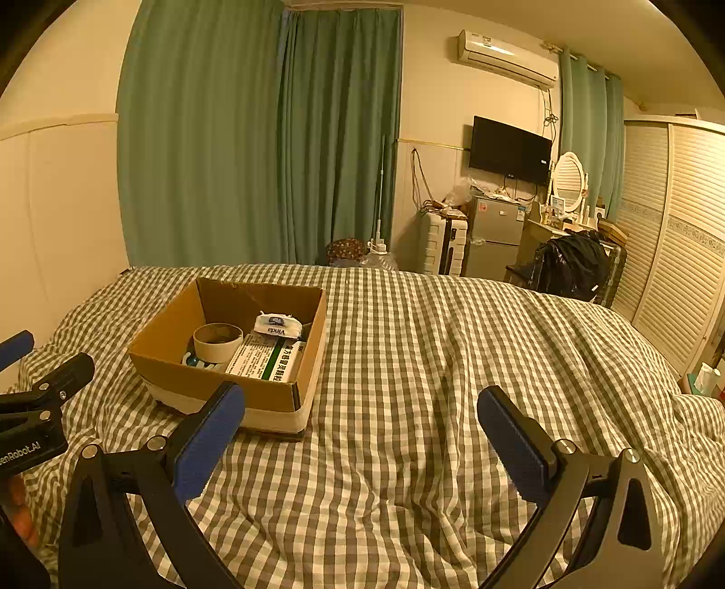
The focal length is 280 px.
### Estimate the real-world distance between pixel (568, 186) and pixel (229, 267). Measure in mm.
2533 millimeters

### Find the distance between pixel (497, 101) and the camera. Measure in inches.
63.3 inches

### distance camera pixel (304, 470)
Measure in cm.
25.5 centimeters

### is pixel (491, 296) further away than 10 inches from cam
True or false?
True

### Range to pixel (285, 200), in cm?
207.7 centimeters

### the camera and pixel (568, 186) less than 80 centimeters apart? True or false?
False

